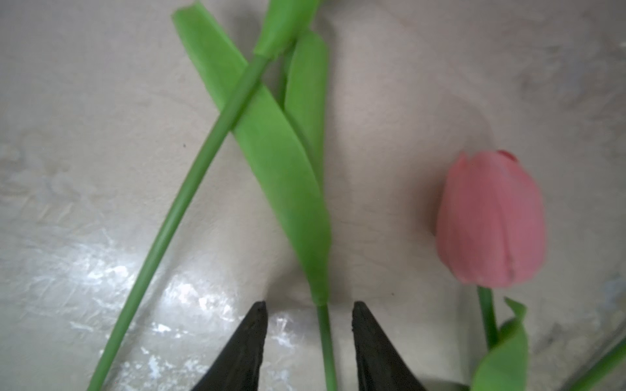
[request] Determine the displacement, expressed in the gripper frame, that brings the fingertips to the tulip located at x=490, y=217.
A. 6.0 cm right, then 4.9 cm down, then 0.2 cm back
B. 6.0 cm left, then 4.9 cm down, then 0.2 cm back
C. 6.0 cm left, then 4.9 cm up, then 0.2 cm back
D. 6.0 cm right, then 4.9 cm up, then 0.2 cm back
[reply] D. 6.0 cm right, then 4.9 cm up, then 0.2 cm back
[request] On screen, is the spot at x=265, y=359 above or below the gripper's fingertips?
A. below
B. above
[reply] A. below
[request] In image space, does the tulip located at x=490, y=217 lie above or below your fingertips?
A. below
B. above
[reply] B. above
